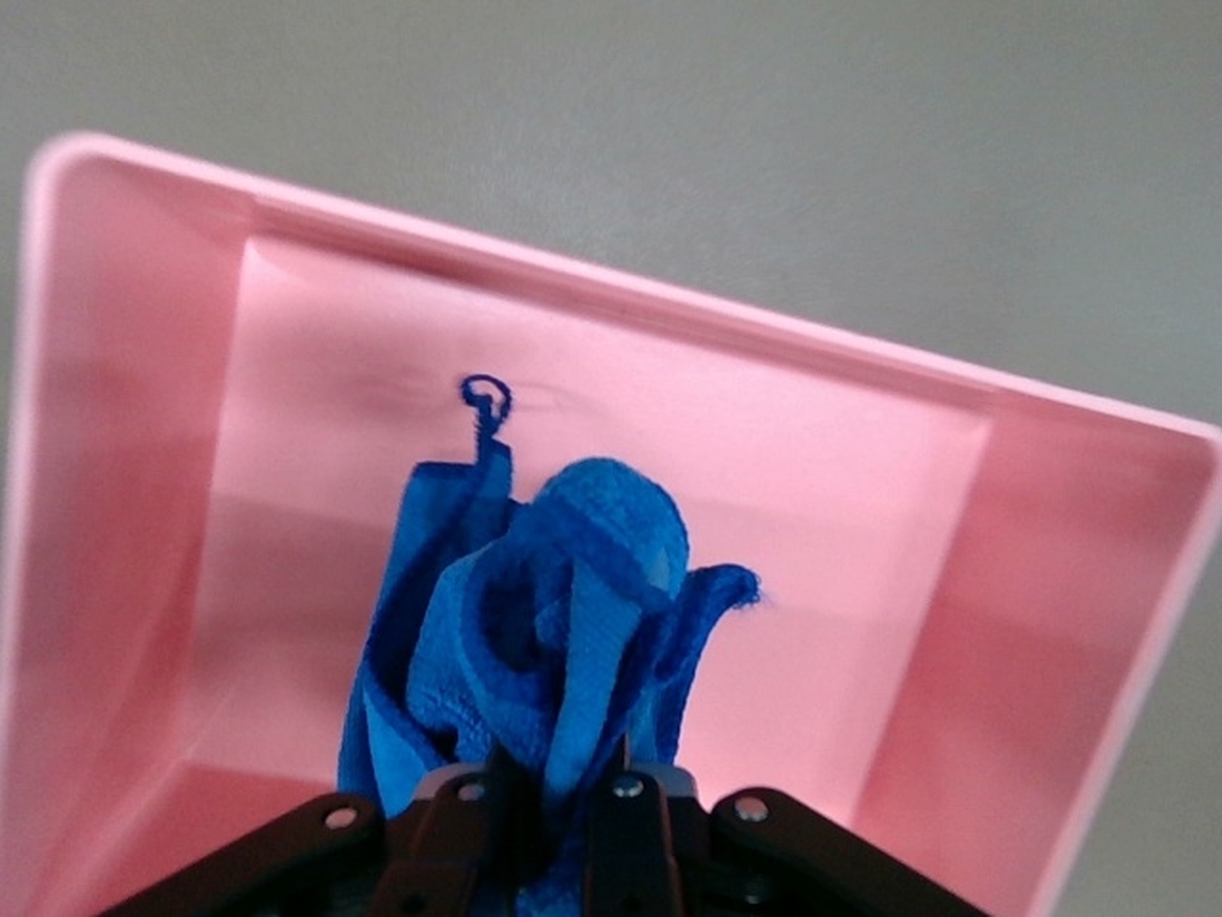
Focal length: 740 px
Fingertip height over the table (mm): 133
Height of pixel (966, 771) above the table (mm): 52
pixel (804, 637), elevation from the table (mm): 0
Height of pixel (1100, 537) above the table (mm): 68
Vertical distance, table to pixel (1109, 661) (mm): 88
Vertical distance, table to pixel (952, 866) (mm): 62
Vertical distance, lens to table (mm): 278
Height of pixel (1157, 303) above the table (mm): 0
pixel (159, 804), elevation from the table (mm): 20
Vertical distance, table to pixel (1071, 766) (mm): 89
